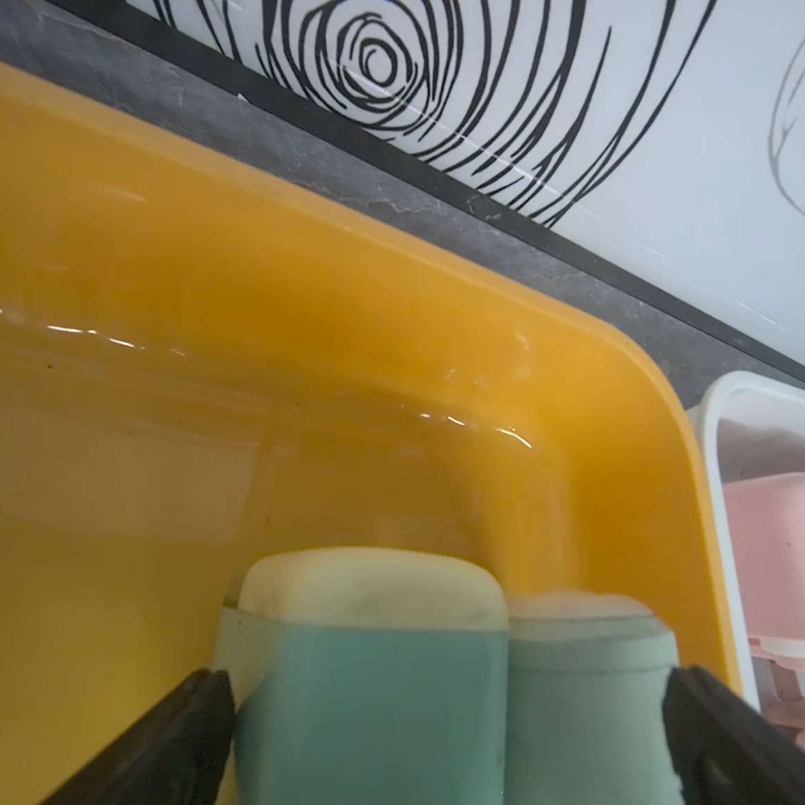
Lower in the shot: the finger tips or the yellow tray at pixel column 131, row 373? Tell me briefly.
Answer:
The finger tips are lower in the shot.
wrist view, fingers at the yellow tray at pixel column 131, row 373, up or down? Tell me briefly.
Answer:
Should be up.
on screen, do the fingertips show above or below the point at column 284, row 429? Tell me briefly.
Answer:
In the camera image, the fingertips are below the point at column 284, row 429.
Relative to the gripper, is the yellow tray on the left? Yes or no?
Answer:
yes
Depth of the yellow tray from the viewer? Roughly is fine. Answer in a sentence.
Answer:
The camera is 15 centimeters from the yellow tray.
